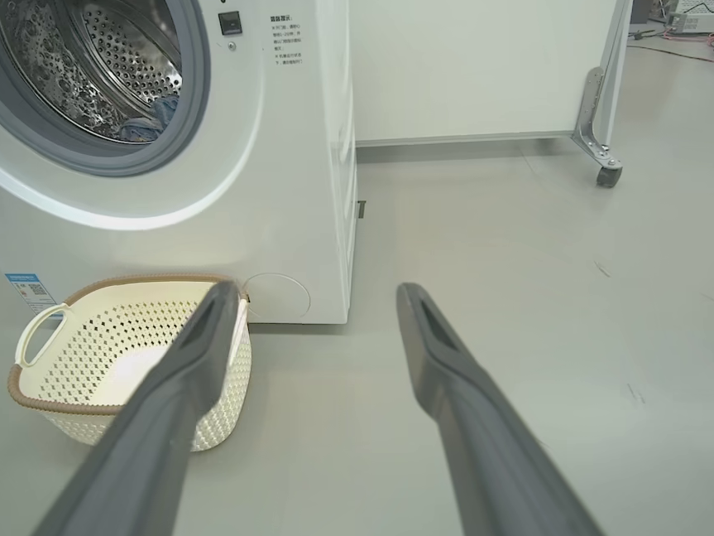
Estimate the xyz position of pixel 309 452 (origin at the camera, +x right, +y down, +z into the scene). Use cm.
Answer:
(-5.9, 22.5, 49.9)

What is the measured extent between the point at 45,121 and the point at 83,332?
293 mm

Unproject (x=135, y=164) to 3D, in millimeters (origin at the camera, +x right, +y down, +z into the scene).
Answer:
(-273, -127, 466)

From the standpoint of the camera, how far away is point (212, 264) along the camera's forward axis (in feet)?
1.798

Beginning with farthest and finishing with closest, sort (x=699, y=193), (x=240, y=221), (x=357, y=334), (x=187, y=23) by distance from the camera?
1. (x=699, y=193)
2. (x=357, y=334)
3. (x=240, y=221)
4. (x=187, y=23)

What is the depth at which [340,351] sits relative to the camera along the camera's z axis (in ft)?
2.033

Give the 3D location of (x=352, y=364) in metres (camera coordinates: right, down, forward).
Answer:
(-0.008, 0.141, 0.600)

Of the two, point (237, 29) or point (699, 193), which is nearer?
point (237, 29)

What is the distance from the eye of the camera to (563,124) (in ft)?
3.380

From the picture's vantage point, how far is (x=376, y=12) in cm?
86.1

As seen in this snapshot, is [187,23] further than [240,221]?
No

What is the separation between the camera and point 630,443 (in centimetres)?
51.3

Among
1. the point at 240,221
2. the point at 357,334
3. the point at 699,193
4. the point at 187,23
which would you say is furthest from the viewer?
the point at 699,193

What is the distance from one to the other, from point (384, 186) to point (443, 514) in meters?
0.725

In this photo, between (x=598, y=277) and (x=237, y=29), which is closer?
(x=237, y=29)

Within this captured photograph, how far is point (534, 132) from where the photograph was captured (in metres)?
1.041

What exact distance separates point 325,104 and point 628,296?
0.579 metres

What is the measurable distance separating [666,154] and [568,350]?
74.4 centimetres

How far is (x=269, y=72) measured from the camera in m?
0.388

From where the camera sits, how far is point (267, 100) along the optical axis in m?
0.407

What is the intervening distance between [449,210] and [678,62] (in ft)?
4.763

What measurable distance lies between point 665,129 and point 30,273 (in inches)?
59.70

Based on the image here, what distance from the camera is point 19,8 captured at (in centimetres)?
53.2
